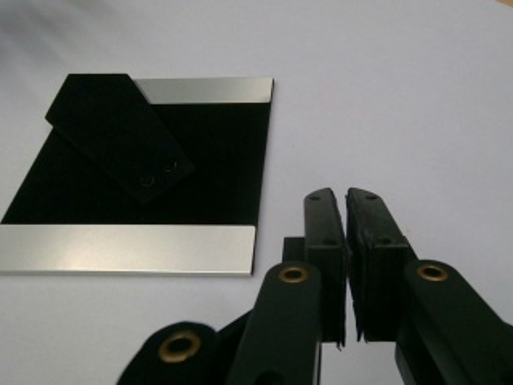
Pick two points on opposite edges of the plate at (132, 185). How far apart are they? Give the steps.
Actual size ≈ 5.9 cm
Edge pixels: (96, 164), (148, 102)
Size in pixels = sqrt((148 - 96)^2 + (164 - 102)^2) = 81 px
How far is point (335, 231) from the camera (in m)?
0.081
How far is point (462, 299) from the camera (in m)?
0.061
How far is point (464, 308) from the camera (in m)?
0.059
